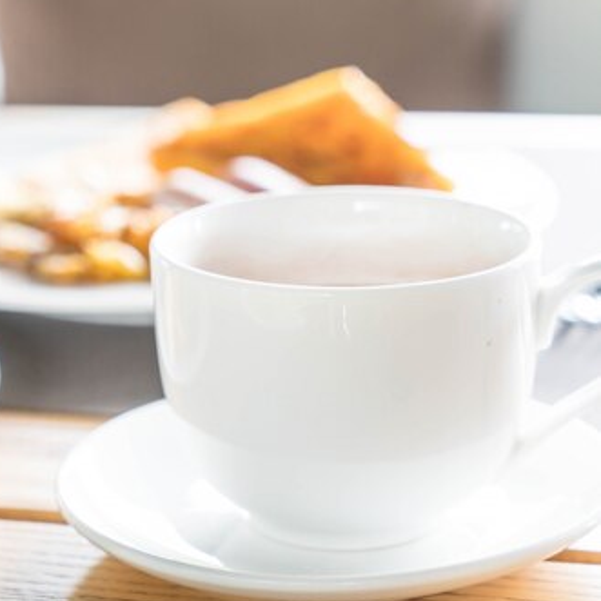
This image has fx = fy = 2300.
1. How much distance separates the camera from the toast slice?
88.1 centimeters
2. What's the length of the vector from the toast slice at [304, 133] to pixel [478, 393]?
30.2 centimeters
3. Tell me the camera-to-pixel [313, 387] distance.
58.6 centimeters
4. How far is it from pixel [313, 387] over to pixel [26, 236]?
23.7 centimeters
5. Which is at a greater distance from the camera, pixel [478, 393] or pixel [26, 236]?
pixel [26, 236]
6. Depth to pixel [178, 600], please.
59.4 centimeters
